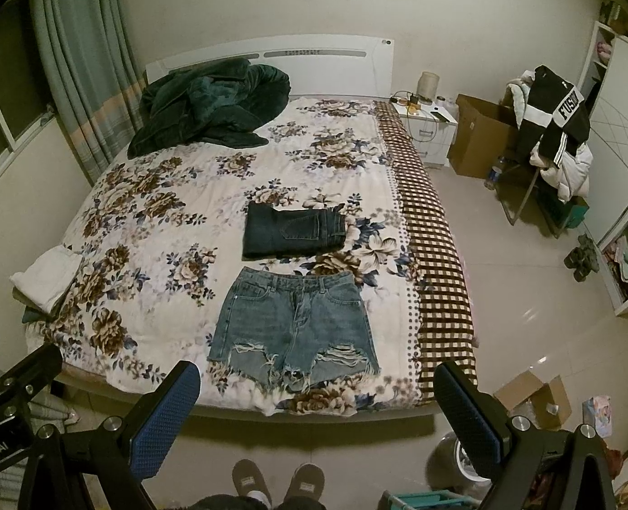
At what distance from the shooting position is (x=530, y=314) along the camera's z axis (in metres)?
1.302

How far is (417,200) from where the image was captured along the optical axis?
3.551 feet

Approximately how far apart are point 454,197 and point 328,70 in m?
1.335

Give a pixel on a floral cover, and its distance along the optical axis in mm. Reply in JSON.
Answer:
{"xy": [173, 211], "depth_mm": 1075}

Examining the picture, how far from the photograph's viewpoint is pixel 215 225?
1018 millimetres

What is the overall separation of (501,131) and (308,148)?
1501 mm

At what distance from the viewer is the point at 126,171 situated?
129.8cm

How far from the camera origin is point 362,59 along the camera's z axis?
164.8 centimetres

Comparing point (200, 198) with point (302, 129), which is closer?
point (200, 198)

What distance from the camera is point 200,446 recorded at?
36.69 inches

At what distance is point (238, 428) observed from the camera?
997 millimetres

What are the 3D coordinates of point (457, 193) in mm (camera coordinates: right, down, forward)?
(1100, -498, 1925)

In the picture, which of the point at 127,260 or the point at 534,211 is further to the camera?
the point at 534,211

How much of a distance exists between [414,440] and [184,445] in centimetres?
102.8

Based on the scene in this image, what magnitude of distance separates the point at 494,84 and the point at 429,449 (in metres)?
2.617

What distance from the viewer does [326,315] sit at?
792 millimetres

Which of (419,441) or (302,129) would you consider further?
(302,129)

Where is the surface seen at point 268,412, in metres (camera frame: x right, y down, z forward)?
(-0.127, 0.429, 0.671)

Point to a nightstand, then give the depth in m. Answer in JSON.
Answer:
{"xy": [427, 125], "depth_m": 1.774}
